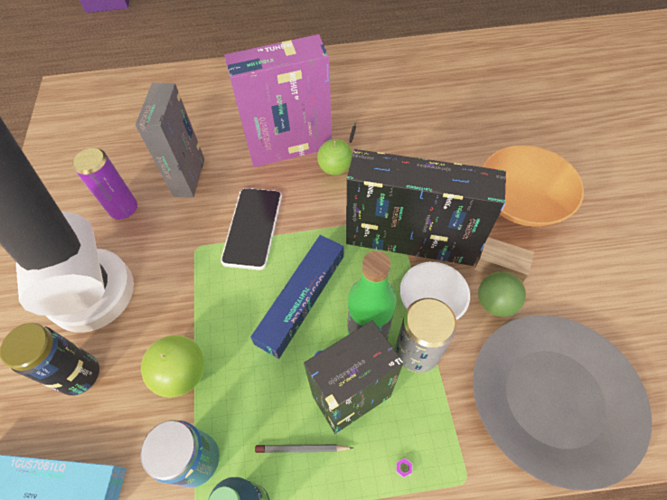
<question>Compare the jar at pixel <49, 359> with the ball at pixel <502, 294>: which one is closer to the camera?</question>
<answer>the jar</answer>
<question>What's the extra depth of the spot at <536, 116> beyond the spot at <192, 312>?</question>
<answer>19.5 cm</answer>
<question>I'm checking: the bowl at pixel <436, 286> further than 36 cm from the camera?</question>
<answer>yes</answer>
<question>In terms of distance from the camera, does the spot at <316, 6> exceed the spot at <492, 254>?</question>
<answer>yes</answer>
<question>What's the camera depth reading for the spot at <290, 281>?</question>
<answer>70.5 cm</answer>
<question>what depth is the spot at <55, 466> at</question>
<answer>57.8 cm</answer>
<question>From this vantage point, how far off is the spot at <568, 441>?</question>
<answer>61.6 cm</answer>
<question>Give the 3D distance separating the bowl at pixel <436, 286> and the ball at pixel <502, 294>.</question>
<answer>10.6 cm</answer>
